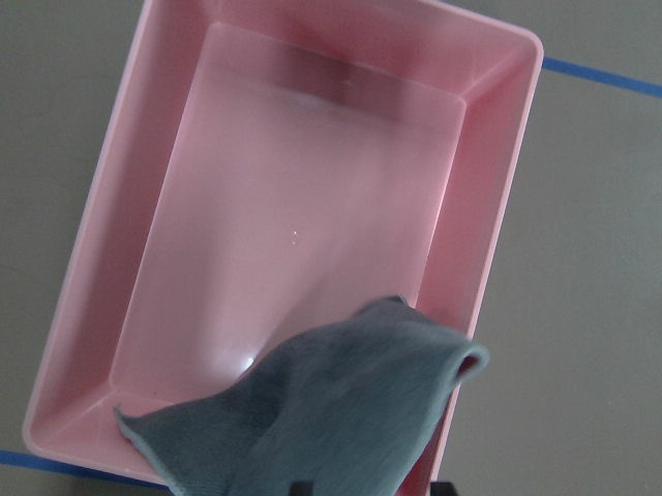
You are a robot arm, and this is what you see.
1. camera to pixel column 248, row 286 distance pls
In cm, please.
approx. 38.7cm
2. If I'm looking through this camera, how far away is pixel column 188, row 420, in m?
approx. 0.341m
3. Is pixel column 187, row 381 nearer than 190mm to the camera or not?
nope
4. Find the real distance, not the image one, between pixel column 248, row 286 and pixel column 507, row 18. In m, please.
approx. 0.318m
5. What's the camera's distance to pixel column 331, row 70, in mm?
approx. 395mm
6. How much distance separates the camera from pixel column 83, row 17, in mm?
approx. 379mm
